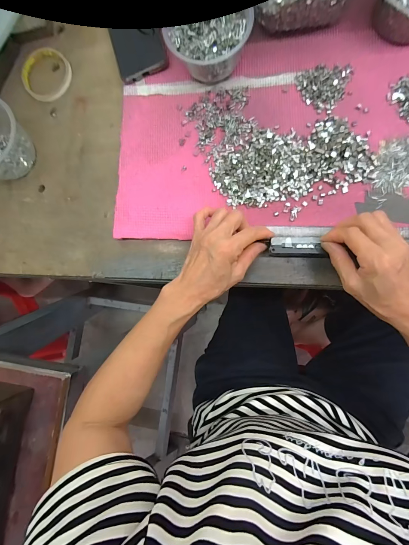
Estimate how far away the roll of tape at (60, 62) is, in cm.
43.4
